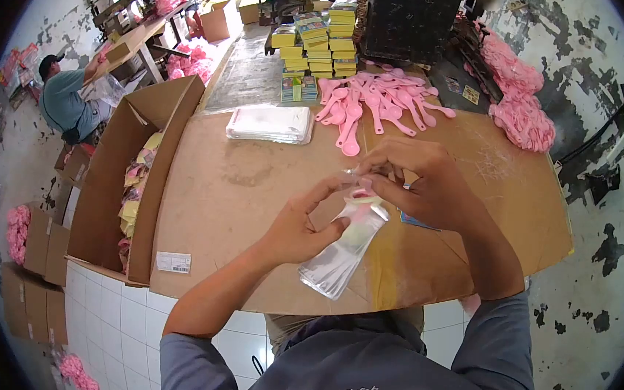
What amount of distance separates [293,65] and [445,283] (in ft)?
2.069

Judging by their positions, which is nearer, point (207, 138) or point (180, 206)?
point (180, 206)

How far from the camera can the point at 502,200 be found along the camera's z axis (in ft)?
1.303

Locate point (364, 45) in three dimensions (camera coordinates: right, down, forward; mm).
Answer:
(125, -361, 449)

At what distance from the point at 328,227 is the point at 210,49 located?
8.823ft

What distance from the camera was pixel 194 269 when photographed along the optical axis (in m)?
0.373

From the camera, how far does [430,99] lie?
537mm

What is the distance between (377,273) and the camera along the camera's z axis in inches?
14.41

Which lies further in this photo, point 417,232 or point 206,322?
point 417,232

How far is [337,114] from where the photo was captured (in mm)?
483

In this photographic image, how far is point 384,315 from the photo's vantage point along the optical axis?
46.9 cm

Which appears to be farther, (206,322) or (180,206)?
(180,206)

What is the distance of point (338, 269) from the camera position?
1.210ft

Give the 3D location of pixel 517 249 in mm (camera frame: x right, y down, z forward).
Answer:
(467, 127, 344)

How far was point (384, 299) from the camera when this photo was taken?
1.147 feet

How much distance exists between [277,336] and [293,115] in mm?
550

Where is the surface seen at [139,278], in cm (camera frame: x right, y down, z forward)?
(-34.3, 16.4, 32.6)

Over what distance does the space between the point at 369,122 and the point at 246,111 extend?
0.286 metres

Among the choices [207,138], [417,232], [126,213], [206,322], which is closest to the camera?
[206,322]

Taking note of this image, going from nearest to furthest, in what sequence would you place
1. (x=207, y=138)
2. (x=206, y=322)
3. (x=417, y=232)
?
1. (x=206, y=322)
2. (x=417, y=232)
3. (x=207, y=138)

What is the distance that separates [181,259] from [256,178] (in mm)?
228

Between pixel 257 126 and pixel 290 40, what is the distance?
9.51 inches

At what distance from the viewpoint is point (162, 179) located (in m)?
0.441
